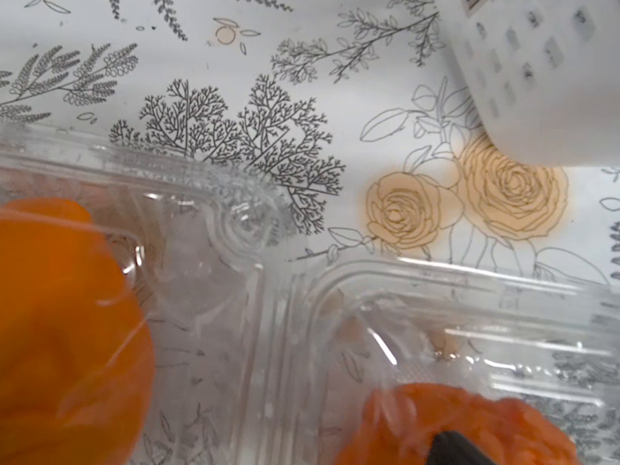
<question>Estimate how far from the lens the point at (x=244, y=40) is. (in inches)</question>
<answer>6.9 inches</answer>
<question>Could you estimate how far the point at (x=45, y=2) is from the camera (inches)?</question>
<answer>6.3 inches</answer>
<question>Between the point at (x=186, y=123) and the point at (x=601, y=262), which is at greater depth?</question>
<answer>the point at (x=601, y=262)</answer>
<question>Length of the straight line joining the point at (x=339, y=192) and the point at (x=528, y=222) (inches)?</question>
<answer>2.6 inches</answer>
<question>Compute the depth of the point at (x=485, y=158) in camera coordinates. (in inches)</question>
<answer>7.5 inches</answer>
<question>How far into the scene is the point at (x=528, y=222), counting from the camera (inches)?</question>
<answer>7.5 inches</answer>
